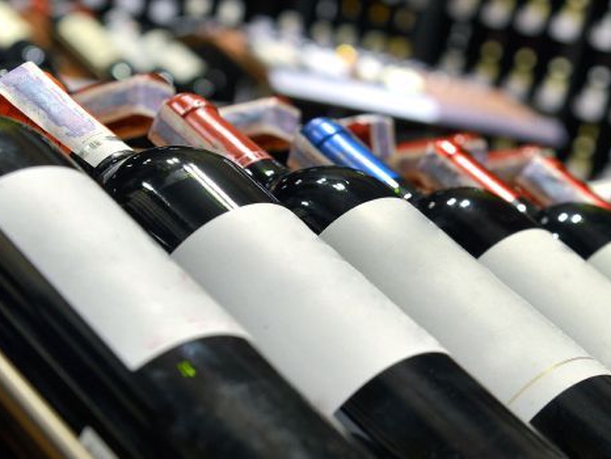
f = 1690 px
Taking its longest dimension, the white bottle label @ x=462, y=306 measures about 111 mm.
